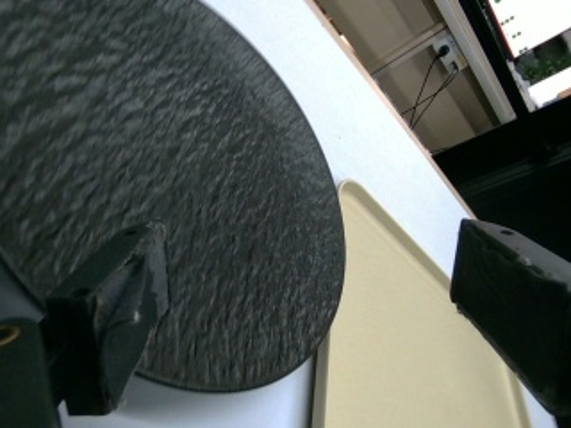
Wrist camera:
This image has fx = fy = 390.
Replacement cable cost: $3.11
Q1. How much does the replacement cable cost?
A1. $3.11

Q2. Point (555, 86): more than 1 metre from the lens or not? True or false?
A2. true

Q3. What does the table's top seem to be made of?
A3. It looks like a smooth white laminate.

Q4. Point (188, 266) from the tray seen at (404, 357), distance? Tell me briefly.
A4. I'd say 0.206 metres.

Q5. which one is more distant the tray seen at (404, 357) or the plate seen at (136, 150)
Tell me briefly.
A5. That's the tray.

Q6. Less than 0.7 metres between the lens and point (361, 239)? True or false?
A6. true

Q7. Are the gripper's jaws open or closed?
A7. Open

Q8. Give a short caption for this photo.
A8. A gripper hovers over a white table holding a round, textured black item and a cream tray.

